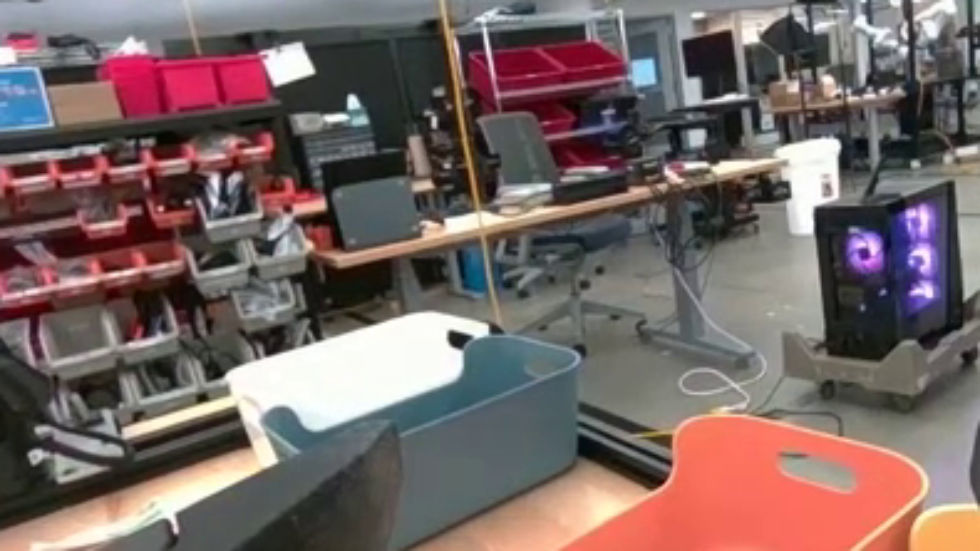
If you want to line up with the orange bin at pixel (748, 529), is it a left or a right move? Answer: The orange bin at pixel (748, 529) is positioned to the gripper's right.
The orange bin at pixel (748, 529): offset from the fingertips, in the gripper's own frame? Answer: The hand-frame displacement from the fingertips to the orange bin at pixel (748, 529) is 67mm to the right, 211mm down and 274mm forward.
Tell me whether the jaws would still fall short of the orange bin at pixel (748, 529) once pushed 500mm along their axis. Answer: no
